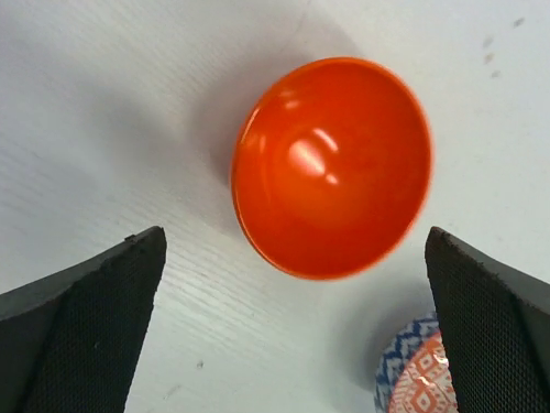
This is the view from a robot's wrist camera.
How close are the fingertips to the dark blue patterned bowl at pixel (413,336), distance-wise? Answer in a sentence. The gap from the gripper tips to the dark blue patterned bowl at pixel (413,336) is around 0.168 m.
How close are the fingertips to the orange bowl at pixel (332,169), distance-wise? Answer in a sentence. The gap from the gripper tips to the orange bowl at pixel (332,169) is around 0.110 m.
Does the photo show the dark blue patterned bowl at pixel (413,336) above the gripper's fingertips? No.
